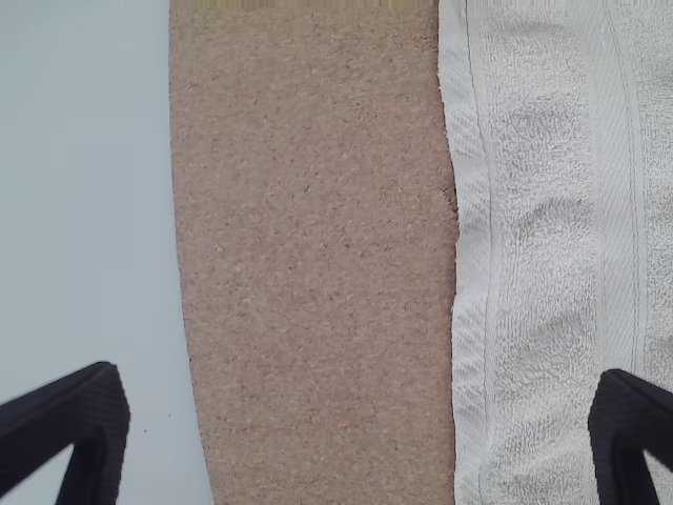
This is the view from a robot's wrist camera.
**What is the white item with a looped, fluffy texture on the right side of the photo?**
It is a white terry-cloth towel.

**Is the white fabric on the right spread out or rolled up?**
Spread out, with slight wrinkles

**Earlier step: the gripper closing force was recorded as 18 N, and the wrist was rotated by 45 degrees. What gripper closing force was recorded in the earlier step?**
18 N

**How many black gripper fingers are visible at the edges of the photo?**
Two black gripper fingers are visible.

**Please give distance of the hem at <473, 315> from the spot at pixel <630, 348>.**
around 74 mm

